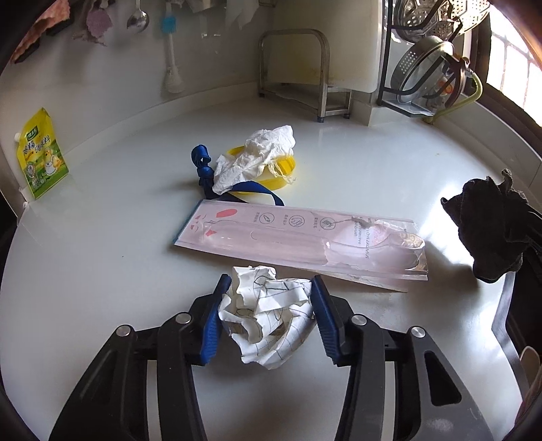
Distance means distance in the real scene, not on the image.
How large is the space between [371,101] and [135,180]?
16.03 inches

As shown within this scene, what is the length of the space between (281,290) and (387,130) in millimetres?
382

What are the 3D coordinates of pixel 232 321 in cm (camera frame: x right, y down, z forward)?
(-1.8, 4.2, 8.6)

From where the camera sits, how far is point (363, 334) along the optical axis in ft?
0.21

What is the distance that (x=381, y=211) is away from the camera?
181 millimetres

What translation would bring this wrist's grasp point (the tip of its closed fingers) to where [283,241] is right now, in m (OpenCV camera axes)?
(0.008, -0.025, 0.010)

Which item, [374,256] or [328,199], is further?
[328,199]

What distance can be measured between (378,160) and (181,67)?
0.41 metres

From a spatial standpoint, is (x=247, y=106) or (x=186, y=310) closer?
(x=186, y=310)

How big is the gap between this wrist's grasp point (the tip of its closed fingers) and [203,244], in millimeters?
56

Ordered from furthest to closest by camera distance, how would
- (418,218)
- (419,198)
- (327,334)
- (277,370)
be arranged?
(419,198) > (418,218) > (277,370) > (327,334)

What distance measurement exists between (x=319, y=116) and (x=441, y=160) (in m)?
0.24

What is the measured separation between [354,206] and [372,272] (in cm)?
8.0

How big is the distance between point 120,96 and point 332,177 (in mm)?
433

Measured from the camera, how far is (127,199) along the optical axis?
19.9cm

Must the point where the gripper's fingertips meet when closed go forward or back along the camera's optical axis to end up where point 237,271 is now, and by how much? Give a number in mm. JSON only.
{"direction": "back", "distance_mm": 33}

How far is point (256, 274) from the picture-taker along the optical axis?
98 millimetres

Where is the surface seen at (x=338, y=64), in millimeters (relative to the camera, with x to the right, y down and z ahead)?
(99, -240, 226)

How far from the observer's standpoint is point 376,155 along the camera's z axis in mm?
252

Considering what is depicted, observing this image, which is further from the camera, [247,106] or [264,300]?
[247,106]

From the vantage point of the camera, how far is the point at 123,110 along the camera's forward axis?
29.9cm

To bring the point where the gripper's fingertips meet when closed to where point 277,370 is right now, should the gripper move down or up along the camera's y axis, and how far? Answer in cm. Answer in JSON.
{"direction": "down", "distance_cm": 4.8}

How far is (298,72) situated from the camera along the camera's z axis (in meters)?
0.30

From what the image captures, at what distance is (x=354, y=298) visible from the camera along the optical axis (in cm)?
12.8

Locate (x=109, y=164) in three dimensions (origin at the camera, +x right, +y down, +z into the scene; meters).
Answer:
(-0.278, -0.108, 0.264)

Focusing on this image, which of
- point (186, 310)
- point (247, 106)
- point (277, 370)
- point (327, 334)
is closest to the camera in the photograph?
point (327, 334)

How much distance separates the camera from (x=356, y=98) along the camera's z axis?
0.31m
